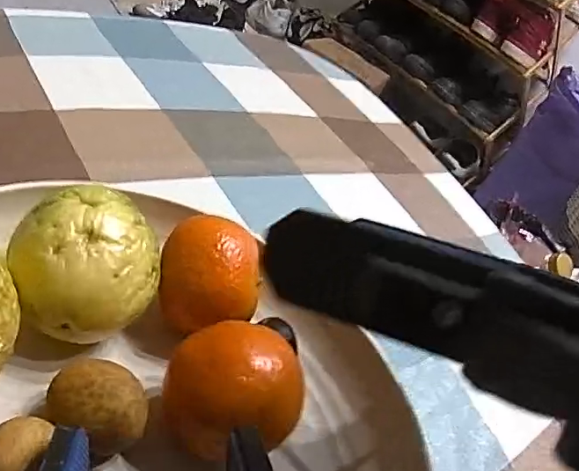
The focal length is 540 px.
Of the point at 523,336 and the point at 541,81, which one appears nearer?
the point at 523,336

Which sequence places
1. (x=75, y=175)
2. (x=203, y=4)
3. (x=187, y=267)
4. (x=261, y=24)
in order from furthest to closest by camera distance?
(x=261, y=24) → (x=203, y=4) → (x=75, y=175) → (x=187, y=267)

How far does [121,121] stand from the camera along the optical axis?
10.76 inches

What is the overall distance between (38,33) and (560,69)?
1.309m

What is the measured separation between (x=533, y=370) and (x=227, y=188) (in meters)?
0.207

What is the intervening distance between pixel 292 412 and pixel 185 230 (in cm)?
6.8

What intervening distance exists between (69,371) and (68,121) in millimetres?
166

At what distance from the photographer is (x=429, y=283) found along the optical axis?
0.098 metres

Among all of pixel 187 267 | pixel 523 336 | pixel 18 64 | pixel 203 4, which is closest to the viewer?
pixel 523 336

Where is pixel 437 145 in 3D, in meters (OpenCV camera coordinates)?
(0.436, -0.262, 1.519)

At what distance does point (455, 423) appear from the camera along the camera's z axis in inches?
8.82

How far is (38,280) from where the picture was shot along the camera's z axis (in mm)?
132

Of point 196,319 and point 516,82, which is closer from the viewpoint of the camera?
point 196,319

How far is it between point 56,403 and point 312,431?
9.1cm

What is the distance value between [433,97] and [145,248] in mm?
1447

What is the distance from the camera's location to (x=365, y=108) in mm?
445

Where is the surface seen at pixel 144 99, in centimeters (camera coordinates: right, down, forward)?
(-8.1, -8.0, 30.0)

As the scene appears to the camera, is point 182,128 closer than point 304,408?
No

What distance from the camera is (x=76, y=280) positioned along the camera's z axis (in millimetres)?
134

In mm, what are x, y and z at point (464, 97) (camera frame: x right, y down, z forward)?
(500, -386, 1431)

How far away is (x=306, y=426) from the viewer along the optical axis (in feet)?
0.589

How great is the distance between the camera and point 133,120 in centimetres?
27.8

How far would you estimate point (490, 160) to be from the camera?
146.9cm
